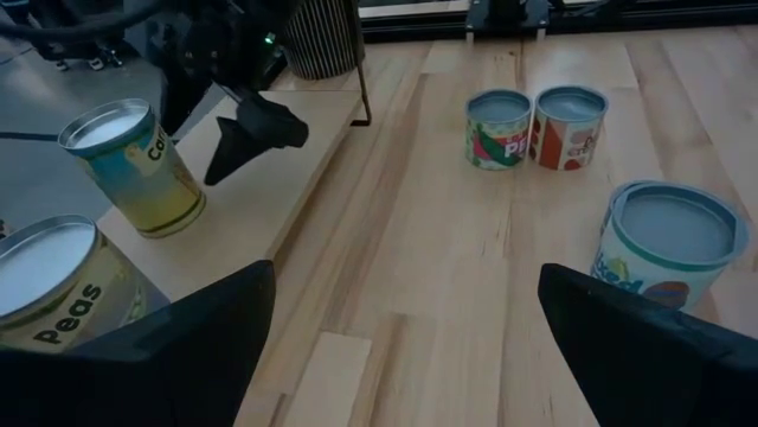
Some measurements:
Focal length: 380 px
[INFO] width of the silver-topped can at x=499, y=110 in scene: 5.7 cm
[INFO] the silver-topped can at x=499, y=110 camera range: 38.3 cm
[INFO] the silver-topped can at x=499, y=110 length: 8.0 cm
